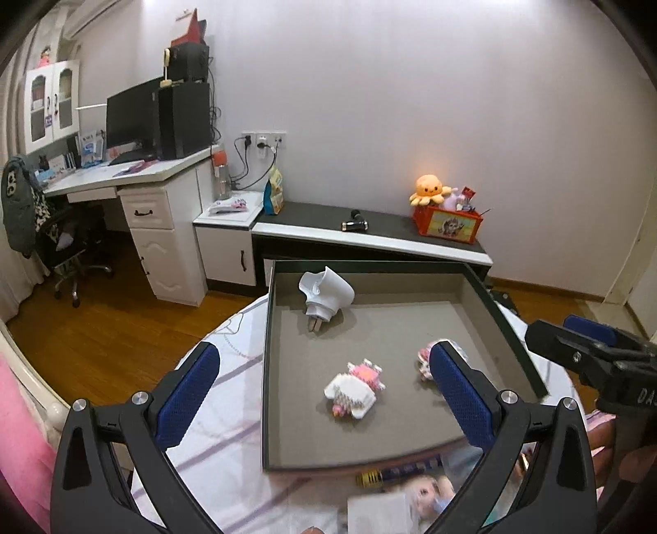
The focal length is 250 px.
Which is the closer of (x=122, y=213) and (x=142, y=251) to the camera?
(x=142, y=251)

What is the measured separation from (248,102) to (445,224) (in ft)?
3.893

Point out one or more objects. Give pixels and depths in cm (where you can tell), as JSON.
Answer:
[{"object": "smooth white plastic charger", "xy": [326, 293], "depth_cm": 28.2}, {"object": "floor", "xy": [94, 328]}]

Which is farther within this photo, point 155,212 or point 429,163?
point 429,163

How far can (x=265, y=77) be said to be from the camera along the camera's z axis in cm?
98.1

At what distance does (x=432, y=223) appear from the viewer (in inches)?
45.11

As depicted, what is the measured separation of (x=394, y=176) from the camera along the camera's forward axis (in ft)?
4.074

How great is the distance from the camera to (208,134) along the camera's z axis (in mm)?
1087

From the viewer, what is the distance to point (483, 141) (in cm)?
104.0

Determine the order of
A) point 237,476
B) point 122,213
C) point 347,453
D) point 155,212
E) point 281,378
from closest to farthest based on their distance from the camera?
point 237,476 → point 347,453 → point 281,378 → point 155,212 → point 122,213

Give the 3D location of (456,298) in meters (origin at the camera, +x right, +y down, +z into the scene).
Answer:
(0.206, 0.042, 0.350)

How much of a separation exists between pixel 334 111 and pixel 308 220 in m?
0.576

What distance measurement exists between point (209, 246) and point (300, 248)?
18.20 inches

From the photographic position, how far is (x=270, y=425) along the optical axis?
192 millimetres

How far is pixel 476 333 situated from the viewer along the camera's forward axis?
29.7cm

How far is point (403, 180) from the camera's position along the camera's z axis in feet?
4.089

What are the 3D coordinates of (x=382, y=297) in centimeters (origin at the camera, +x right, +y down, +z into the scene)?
(8.1, 3.7, 33.7)

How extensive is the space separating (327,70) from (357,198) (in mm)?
715
